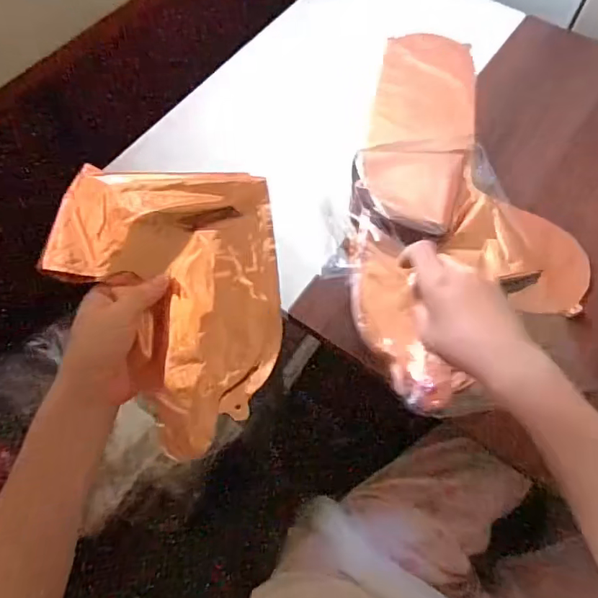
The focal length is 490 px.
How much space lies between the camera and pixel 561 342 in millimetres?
493

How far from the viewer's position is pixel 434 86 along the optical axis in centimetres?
63.7

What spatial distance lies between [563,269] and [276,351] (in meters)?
0.325

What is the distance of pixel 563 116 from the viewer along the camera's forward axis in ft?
2.032

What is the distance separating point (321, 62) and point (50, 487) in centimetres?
58.4

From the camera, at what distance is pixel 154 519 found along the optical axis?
42.9 centimetres

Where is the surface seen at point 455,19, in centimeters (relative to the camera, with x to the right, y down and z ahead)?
(22.2, -39.7, 69.4)

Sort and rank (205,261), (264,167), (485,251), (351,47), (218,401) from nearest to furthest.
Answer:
1. (218,401)
2. (205,261)
3. (485,251)
4. (264,167)
5. (351,47)

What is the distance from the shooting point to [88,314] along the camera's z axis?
1.198 feet

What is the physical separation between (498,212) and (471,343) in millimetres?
256

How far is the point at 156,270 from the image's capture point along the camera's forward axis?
1.273ft

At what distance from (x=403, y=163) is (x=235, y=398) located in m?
0.326

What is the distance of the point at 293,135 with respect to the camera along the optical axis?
0.598m

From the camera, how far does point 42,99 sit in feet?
2.424

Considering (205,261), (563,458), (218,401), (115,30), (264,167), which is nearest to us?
(563,458)

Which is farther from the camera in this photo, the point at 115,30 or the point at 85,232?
the point at 115,30

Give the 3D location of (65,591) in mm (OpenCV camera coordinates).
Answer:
(-178, 222, 372)

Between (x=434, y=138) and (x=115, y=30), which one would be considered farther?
(x=115, y=30)

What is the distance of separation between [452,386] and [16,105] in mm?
713

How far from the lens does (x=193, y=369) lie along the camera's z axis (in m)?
0.361

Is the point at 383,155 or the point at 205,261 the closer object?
the point at 205,261

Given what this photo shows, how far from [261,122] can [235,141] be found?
1.79 inches

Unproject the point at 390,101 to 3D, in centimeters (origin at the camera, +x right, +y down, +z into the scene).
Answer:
(11.7, -25.4, 62.8)
